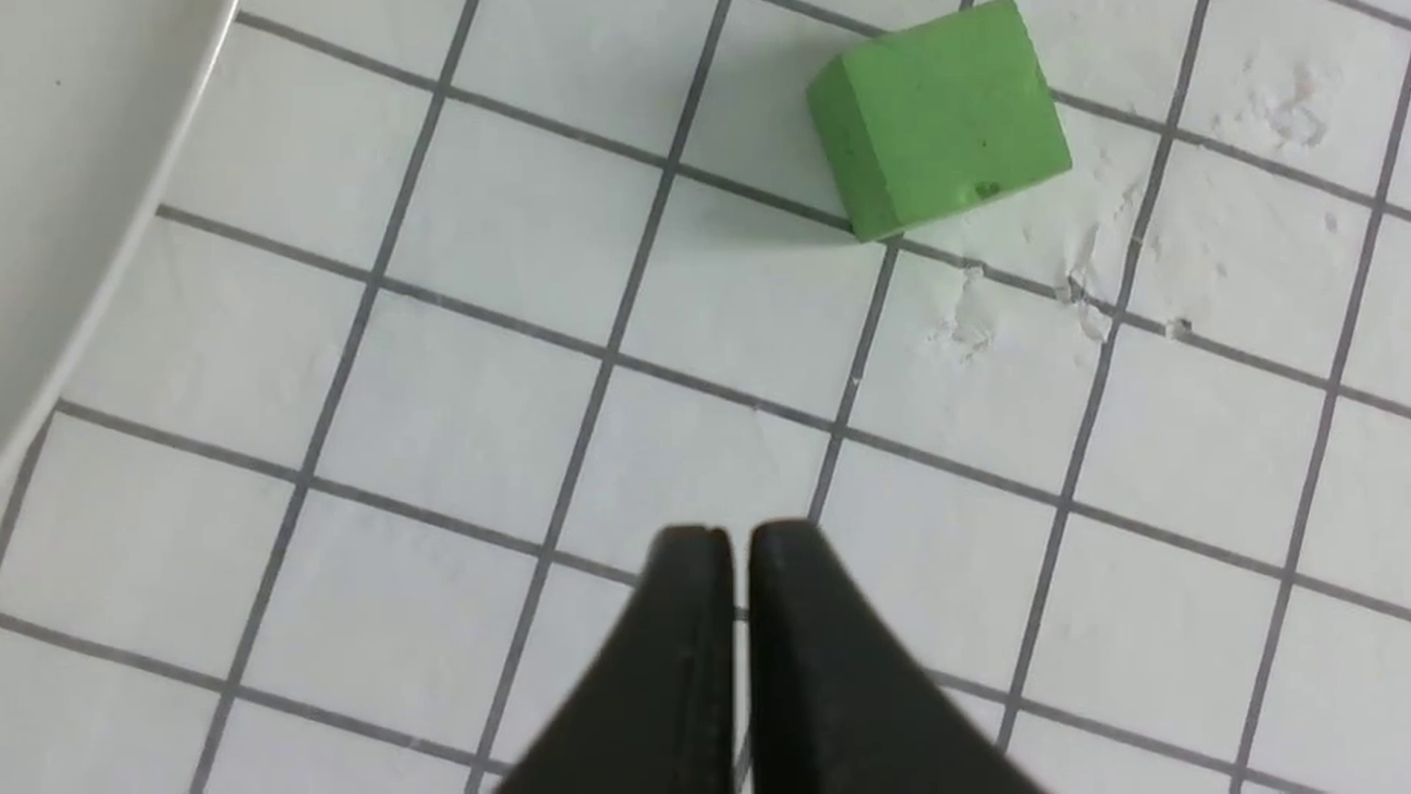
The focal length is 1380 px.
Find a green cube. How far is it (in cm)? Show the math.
Position in the image: (935, 122)
Edges: (828, 157), (1044, 79)
Apparent size = sqrt((1044 - 828)**2 + (157 - 79)**2) = 230 px
Physical size ~ 4.4 cm
Depth = focal length * physical size / apparent size = 1380 * 4.4 / 230 = 26.4 cm
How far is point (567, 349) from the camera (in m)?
0.277
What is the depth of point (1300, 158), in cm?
29.6
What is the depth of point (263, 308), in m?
0.271
